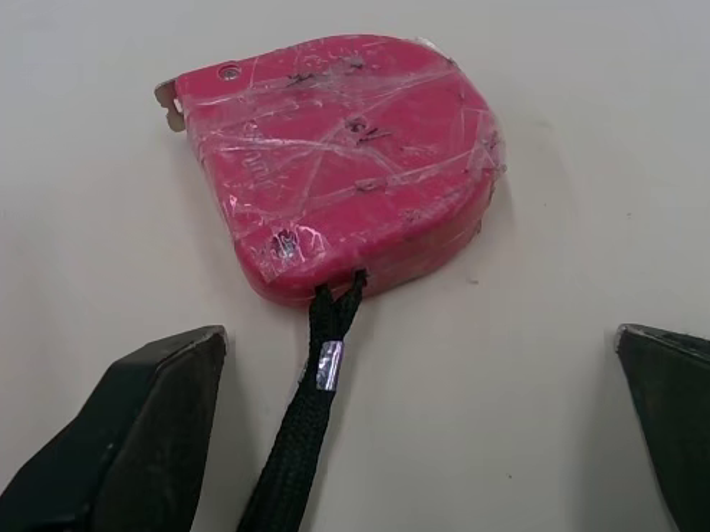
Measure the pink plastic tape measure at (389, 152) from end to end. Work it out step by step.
Real span: about 5.3 cm
Edges: (219, 199), (496, 124)
Apparent span = sqrt((496 - 219)^2 + (199 - 124)^2) = 287 px
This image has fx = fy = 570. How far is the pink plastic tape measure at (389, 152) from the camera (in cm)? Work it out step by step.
Depth = focal length * real span / apparent span = 570 * 5.3 / 287 = 10.5 cm
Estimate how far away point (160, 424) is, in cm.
7.2
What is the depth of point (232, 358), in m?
0.102
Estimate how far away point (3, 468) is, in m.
0.093
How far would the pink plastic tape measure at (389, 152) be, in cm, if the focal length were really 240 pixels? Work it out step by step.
Depth = focal length * real span / apparent span = 240 * 5.3 / 287 = 4.4 cm
